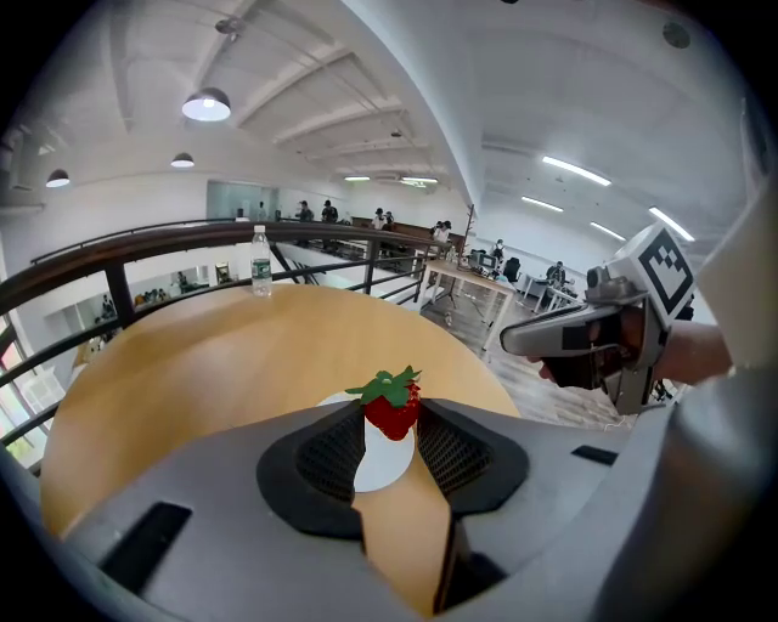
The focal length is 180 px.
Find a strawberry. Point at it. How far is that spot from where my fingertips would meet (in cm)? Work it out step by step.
Where the fingertips would meet: pixel (402, 394), depth ≈ 11.0 cm
Strawberry: pixel (390, 399), depth ≈ 9.7 cm
Forward = object depth - fingertip depth = 9.7 - 11.0 = -1.3 cm
Right of the fingertips ≈ -0.7 cm
Down from the fingertips ≈ -0.3 cm
Distance = √(forward² + right² + down²) = √((-1.3)² + (-0.7)² + (-0.3)²) = 1.5 cm
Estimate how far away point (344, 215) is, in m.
6.366
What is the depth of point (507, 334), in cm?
14.8
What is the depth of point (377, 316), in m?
0.593
